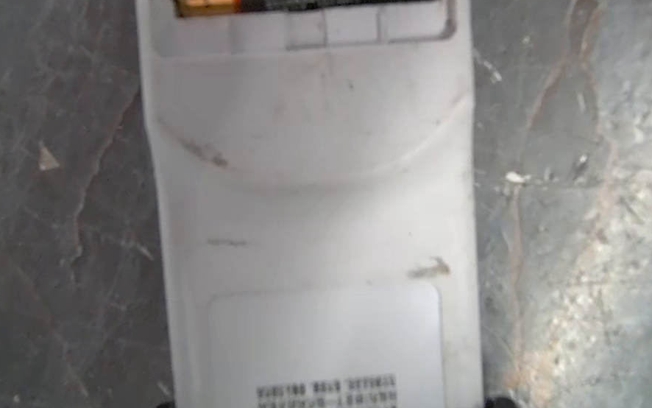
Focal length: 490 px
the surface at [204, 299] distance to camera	0.085 m
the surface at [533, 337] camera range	0.101 m
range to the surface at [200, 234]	0.083 m
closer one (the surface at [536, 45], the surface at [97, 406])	the surface at [536, 45]
